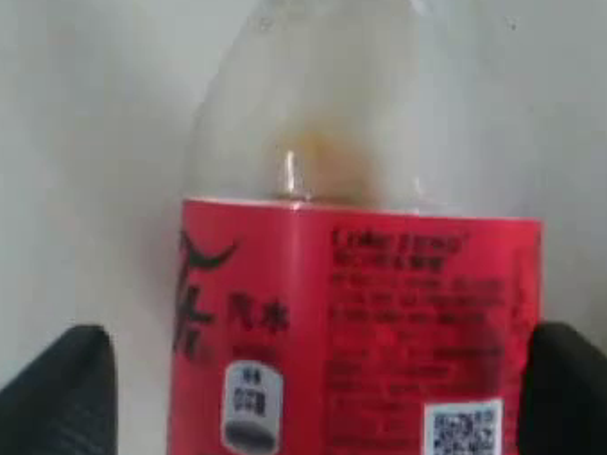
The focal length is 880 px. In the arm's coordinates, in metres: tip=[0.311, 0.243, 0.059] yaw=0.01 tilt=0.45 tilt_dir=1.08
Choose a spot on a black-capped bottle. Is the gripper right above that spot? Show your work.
Black-capped bottle: pixel (351, 117)
Where the gripper would land: (318, 379)
Offset right in the image ≈ 0.006 m
Offset up in the image ≈ 0.038 m
Image right, in the arm's axes = (cos(yaw), sin(yaw)) = (cos(0.01), sin(0.01)) = (1.000, 0.010)
Image up, in the arm's axes = (-sin(yaw), cos(yaw)) = (-0.010, 1.000)
Move = offset right × image right + offset up × image up = 0.006 × (1.000, 0.010) + 0.038 × (-0.010, 1.000) = (0.006, 0.038) m
Target = tip + move = (0.311, 0.243) + (0.006, 0.038) = (0.317, 0.281) m
Distance to move = √(0.006² + 0.038²) = 0.038 m
Lined up (within 0.02 m)? 0.038 ≥ 0.02, so no
